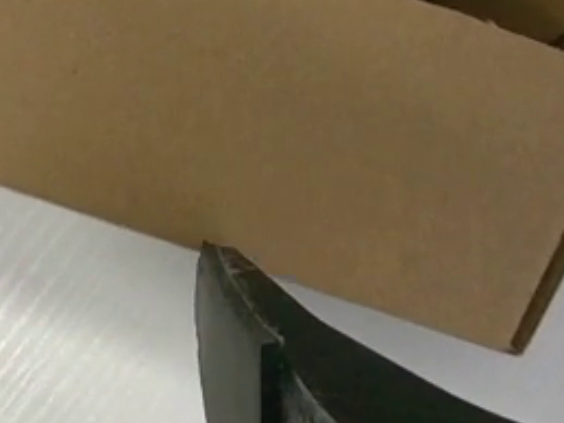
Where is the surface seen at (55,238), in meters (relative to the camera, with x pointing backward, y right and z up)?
(-0.236, -0.058, -0.007)

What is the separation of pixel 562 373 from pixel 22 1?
0.629 ft

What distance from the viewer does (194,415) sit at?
0.254 metres

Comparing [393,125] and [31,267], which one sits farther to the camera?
[31,267]

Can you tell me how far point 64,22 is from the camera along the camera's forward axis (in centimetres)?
13.6

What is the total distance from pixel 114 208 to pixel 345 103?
0.039 metres

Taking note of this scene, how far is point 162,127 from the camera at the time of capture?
0.144m

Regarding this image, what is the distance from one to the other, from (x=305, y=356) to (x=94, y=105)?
2.38 inches

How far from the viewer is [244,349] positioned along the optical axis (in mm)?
104

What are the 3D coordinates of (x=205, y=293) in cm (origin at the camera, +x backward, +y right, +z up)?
(-13.7, -1.1, -1.2)

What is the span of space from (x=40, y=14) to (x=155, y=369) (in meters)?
0.134

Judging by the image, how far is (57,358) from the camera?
24.2 cm

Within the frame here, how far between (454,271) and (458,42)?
0.037m

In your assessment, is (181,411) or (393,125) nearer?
(393,125)

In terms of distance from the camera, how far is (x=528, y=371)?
0.888 ft

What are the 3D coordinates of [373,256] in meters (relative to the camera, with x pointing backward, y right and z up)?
(-0.157, 0.014, -0.007)

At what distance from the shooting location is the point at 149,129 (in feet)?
0.471

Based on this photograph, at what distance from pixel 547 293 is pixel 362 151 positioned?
0.131 feet

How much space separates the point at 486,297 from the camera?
163mm

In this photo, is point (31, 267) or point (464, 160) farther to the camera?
point (31, 267)

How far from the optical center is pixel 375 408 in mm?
85
